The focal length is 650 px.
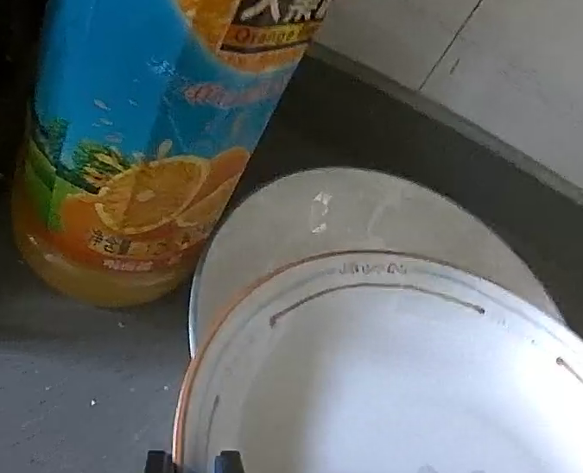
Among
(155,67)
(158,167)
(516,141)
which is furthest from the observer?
(516,141)

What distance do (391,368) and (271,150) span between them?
162 millimetres

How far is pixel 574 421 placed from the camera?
0.745 feet

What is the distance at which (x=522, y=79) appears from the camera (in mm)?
341

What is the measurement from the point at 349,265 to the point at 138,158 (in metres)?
0.082

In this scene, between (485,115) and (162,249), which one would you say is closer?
(162,249)

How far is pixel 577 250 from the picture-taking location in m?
0.398

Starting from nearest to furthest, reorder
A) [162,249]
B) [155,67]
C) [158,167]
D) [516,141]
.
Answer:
[155,67]
[158,167]
[162,249]
[516,141]

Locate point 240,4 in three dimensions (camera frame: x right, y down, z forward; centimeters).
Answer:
(-1.0, -5.3, 14.0)

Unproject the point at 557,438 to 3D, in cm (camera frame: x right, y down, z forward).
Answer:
(10.6, 7.4, 22.6)

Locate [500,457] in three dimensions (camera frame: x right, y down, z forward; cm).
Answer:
(8.0, 7.9, 22.0)

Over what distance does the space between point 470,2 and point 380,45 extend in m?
0.057

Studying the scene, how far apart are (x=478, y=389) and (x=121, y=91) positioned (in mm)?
165

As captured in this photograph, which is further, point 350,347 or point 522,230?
point 522,230

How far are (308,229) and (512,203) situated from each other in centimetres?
17.5

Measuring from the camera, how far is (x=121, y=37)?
5.69 inches

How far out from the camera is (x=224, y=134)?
6.90 inches

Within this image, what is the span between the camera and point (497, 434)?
0.225 meters

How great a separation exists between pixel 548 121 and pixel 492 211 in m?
0.068

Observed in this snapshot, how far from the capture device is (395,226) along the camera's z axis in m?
0.287

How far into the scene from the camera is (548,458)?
8.77 inches

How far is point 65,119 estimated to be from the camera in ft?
0.548

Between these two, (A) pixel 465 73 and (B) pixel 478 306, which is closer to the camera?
(B) pixel 478 306
